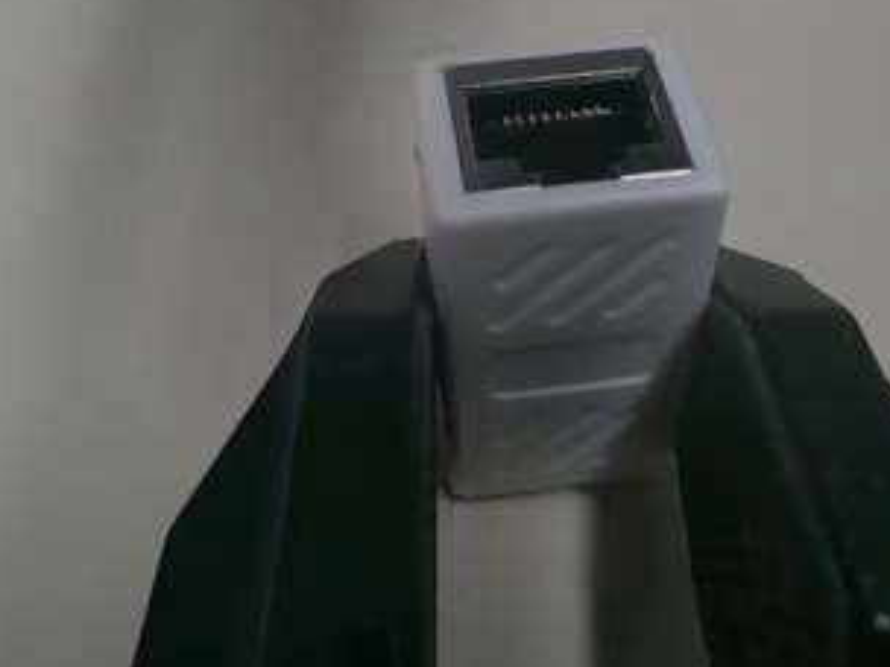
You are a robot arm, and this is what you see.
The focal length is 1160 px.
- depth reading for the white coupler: 8 centimetres
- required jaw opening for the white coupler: 2 centimetres
